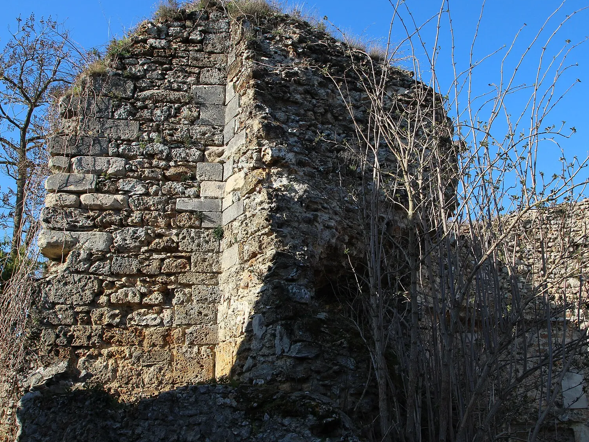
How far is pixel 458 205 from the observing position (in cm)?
411

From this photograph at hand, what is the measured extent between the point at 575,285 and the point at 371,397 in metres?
4.74

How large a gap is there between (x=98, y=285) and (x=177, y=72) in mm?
2085

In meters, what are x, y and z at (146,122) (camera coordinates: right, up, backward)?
(-1.30, 0.87, -5.55)

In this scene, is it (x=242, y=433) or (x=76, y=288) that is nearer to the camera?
(x=242, y=433)

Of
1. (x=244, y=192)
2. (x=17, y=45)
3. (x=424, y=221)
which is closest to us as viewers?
(x=424, y=221)

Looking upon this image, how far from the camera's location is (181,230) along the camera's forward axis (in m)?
5.23

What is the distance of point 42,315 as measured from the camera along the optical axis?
15.9ft

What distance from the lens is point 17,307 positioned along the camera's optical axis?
4.90 meters

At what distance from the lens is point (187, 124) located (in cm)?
558

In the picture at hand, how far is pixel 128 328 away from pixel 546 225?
359 centimetres

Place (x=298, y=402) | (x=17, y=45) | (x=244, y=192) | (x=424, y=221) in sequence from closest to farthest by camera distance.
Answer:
(x=298, y=402)
(x=424, y=221)
(x=244, y=192)
(x=17, y=45)

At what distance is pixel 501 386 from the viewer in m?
4.01

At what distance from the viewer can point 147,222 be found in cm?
523

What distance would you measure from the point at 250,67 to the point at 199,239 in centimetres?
154

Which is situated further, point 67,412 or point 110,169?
point 110,169

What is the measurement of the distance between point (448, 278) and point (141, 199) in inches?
105

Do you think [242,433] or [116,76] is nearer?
[242,433]

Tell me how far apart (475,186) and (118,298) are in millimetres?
2885

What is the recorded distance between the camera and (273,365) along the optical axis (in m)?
4.21

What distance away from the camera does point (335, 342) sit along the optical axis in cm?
435

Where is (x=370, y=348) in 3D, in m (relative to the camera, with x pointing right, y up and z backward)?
(0.53, -0.88, -4.28)

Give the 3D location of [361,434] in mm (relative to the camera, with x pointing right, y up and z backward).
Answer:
(427, -1361, -3927)
